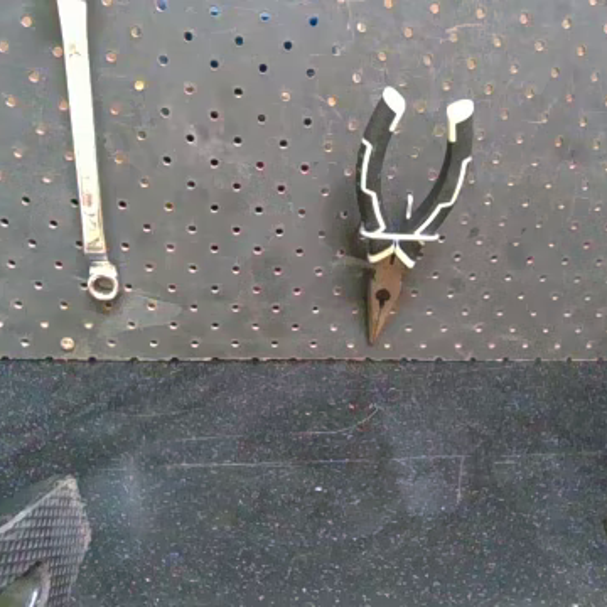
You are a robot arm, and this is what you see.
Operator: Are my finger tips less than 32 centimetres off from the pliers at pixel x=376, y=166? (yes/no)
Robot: Yes.
